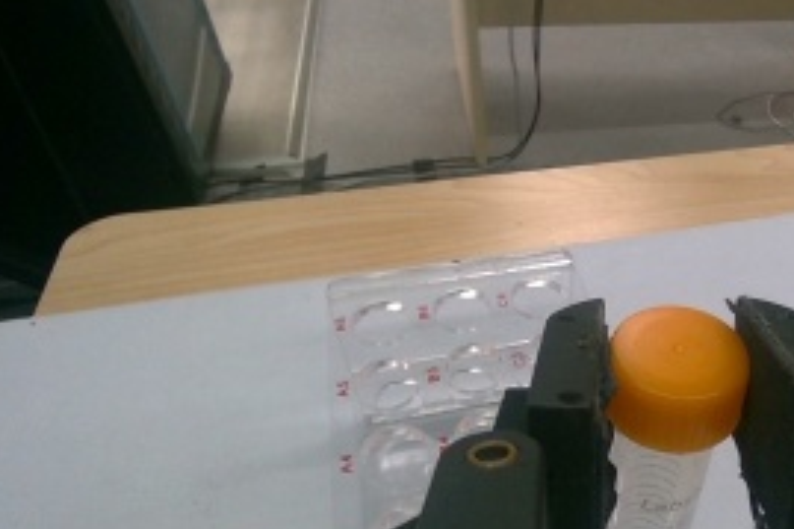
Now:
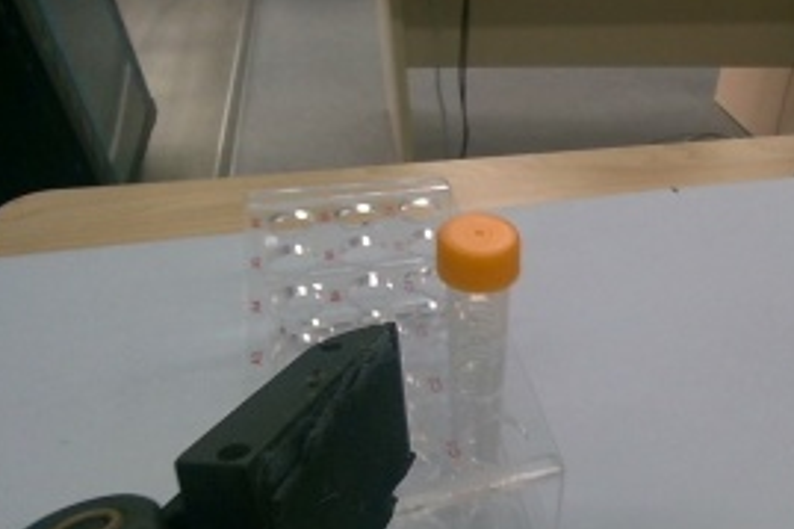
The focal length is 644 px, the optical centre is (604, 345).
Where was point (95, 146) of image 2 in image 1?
[174, 117]
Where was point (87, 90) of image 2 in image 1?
[164, 59]
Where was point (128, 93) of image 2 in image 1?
[204, 57]
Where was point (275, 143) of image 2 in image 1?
[346, 106]
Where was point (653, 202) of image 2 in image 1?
[787, 231]
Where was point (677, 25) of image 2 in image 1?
out of view
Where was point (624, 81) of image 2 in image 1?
[702, 33]
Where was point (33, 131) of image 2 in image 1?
[116, 105]
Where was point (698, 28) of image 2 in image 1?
out of view
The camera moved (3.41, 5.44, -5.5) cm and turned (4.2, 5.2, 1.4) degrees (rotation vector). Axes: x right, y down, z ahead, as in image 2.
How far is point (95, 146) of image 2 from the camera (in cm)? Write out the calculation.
Same point in image 1: (174, 117)
Lens distortion: small
Without the rotation = (174, 117) rotated by (-4.2, -5.2, -1.4) degrees = (90, 167)
Parallax in y = 167 − 146 = 21 px
Pixels from centre = 167 − 345 = -178 px
Depth = (focal length × move down − pixels from centre × move ahead) ÷ parallax = (644 × 5.44 − (-178) × (-5.5)) ÷ 21 = (3503.36 − 979) ÷ 21 = 2524.36 ÷ 21 = 120.2 cm
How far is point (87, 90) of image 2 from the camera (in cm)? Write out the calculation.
Same point in image 1: (164, 59)
Lens distortion: small
Without the rotation = (164, 59) rotated by (-4.2, -5.2, -1.4) degrees = (81, 108)
Parallax in y = 108 − 90 = 18 px
Pixels from centre = 108 − 345 = -237 px
Depth = (focal length × move down − pixels from centre × move ahead) ÷ parallax = (644 × 5.44 − (-237) × (-5.5)) ÷ 18 = (3503.36 − 1303.5) ÷ 18 = 2199.86 ÷ 18 = 122.2 cm
